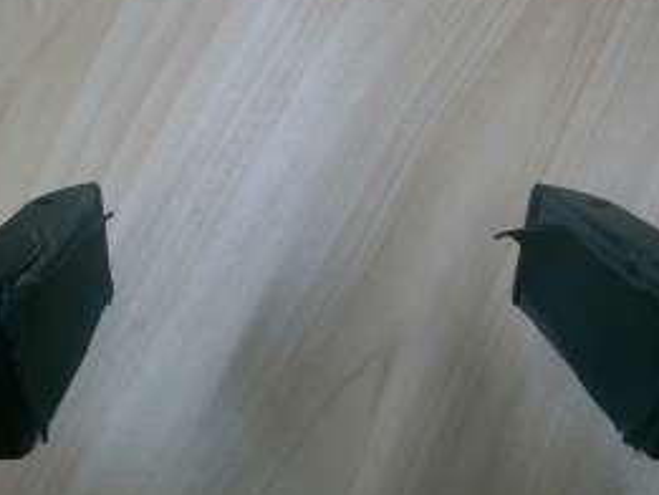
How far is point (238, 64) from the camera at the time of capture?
154 millimetres

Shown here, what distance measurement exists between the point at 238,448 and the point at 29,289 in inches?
2.65

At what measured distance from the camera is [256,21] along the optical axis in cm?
15.8

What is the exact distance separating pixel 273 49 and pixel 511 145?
7.0 centimetres

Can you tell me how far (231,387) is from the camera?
126 mm

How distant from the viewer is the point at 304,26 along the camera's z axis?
0.155 m

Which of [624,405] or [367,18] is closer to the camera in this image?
[624,405]

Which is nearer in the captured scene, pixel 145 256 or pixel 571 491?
pixel 571 491

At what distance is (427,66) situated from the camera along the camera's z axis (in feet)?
0.479

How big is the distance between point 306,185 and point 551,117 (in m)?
0.062

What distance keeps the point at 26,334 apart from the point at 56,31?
0.448 ft

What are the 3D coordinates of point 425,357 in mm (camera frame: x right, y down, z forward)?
(21, 24, 124)

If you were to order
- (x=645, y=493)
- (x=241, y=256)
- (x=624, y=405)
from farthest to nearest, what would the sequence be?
(x=241, y=256) → (x=645, y=493) → (x=624, y=405)

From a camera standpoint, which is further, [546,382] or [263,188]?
[263,188]

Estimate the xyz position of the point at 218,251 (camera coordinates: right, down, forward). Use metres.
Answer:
(-0.028, 0.001, 0.137)

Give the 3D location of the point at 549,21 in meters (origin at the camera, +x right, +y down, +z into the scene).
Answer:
(0.057, -0.059, 0.146)

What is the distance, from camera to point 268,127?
0.479ft

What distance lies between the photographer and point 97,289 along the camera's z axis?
96 millimetres

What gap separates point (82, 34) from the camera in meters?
0.165

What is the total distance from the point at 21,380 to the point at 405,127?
0.345 ft

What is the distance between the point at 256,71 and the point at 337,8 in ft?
0.098

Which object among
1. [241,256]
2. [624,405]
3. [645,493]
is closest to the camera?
[624,405]

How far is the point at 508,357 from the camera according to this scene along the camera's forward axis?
4.81 inches
